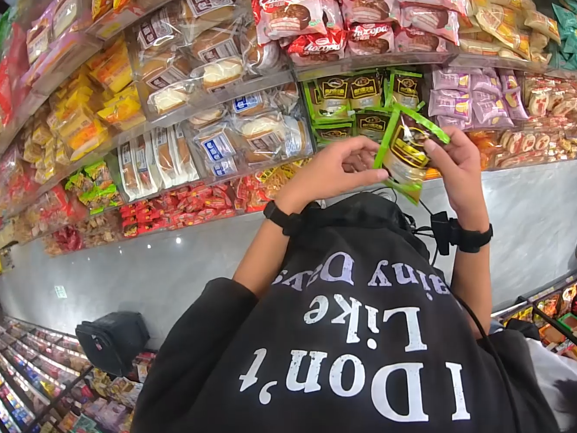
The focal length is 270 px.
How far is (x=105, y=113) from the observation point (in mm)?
456

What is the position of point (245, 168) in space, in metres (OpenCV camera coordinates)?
(-0.116, -0.125, 0.693)

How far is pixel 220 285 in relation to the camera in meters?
0.388

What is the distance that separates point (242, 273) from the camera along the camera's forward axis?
403 mm

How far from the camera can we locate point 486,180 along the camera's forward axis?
1.309 meters

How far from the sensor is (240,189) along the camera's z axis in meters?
0.878

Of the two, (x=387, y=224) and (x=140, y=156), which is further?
(x=140, y=156)

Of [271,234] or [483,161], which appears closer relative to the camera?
[271,234]

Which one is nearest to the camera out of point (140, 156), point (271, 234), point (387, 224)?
point (271, 234)

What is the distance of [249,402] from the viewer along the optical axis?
6.64 inches

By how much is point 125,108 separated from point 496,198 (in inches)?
70.25

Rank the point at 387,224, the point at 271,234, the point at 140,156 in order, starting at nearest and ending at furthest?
the point at 271,234 < the point at 387,224 < the point at 140,156

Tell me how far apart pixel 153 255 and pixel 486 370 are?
6.687ft

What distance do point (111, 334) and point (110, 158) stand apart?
5.167 ft

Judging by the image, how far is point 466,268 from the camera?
33.8 cm

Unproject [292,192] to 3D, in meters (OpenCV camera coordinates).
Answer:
(0.006, -0.033, 0.376)

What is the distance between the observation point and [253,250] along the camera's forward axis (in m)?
0.400

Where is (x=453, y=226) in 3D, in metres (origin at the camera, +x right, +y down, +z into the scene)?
(0.253, 0.015, 0.354)

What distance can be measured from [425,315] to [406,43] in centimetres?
41.2

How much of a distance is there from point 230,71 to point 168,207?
614mm

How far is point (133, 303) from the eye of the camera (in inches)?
74.07

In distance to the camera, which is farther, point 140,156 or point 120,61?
point 140,156

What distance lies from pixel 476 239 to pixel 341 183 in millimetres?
218
